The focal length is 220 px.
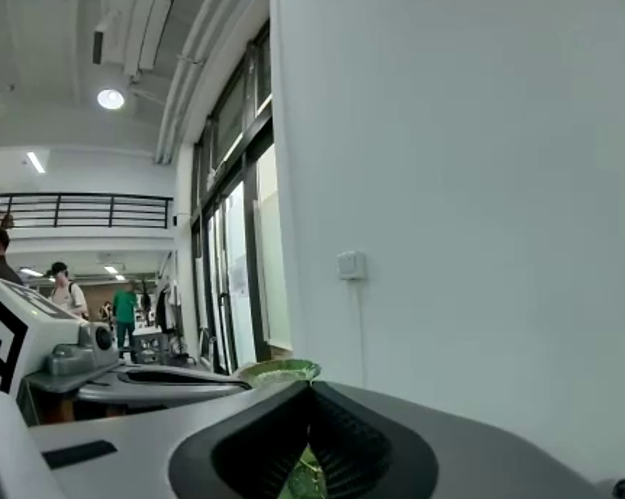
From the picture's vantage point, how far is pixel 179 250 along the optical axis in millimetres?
3846

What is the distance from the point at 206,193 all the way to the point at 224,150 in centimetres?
71.0

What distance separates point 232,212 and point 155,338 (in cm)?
250.8

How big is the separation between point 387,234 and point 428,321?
10.52 inches

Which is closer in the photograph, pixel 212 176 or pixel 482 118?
pixel 482 118

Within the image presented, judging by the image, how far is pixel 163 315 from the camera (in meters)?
3.40

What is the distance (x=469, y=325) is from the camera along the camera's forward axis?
426mm

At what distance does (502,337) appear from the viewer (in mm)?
364

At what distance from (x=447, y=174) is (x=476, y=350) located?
16.96 inches

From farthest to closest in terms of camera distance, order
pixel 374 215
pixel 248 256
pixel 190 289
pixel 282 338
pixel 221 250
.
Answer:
pixel 190 289 → pixel 221 250 → pixel 248 256 → pixel 282 338 → pixel 374 215

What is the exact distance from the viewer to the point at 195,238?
3.95 meters

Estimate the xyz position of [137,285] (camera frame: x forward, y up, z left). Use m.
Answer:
(4.079, -0.689, 3.922)

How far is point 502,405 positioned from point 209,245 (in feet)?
11.48

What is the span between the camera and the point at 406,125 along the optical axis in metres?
0.58

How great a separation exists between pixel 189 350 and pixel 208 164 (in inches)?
131.25

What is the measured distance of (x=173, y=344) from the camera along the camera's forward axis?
3333 millimetres

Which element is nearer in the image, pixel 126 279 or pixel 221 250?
pixel 221 250

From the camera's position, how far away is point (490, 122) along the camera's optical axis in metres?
0.41

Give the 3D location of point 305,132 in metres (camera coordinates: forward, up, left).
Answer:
(0.932, 0.520, 0.032)

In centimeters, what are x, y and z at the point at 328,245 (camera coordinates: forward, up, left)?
(79.6, 1.4, -5.8)

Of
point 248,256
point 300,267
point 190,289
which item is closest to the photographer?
point 300,267

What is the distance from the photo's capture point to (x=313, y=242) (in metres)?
0.85

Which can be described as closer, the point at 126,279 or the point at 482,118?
the point at 482,118
